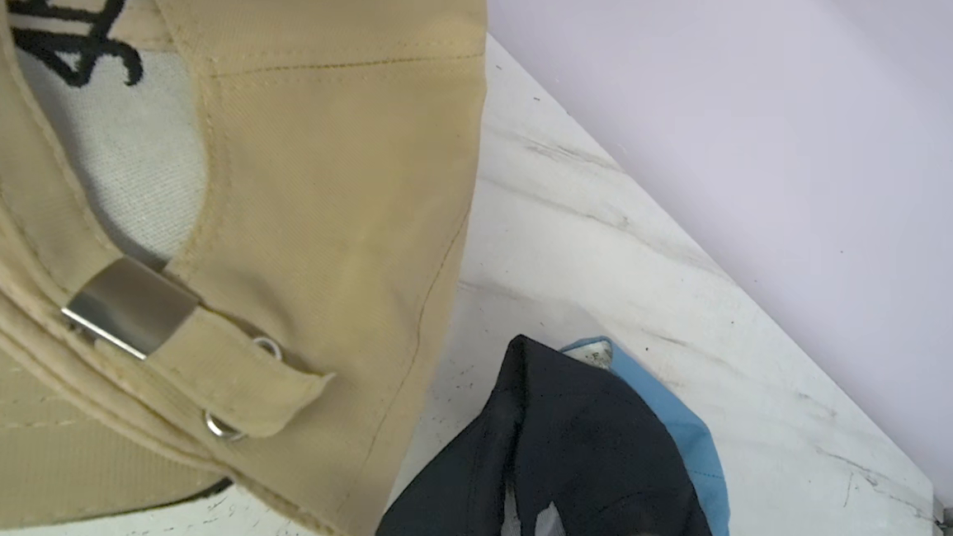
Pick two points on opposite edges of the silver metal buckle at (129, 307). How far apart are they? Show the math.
Physical size ≈ 2.1 cm
Edge pixels: (90, 280), (172, 336)
Size in pixels = √((172 − 90)² + (336 − 280)²) = 99 px
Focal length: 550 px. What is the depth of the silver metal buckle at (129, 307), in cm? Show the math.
Depth = focal length × physical size ÷ size in pixels = 550 × 2.1 ÷ 99 = 11.7 cm
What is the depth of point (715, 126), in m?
0.480
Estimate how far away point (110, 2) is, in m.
0.141
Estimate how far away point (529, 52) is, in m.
0.536
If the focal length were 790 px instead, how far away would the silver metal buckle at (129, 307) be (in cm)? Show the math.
Depth = focal length × physical size ÷ size in pixels = 790 × 2.1 ÷ 99 = 16.8 cm
